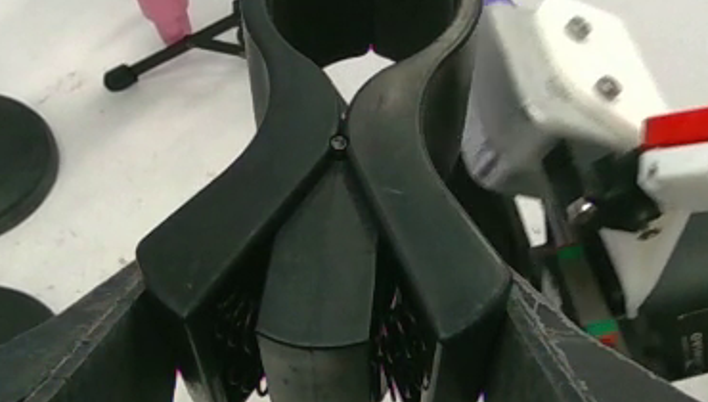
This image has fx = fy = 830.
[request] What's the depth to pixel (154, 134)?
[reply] About 55.5 centimeters.
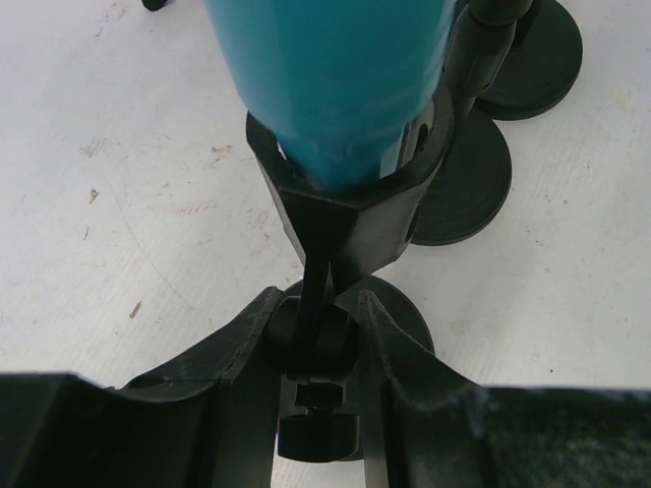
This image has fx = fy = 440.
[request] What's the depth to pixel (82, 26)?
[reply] About 36.2 centimeters.
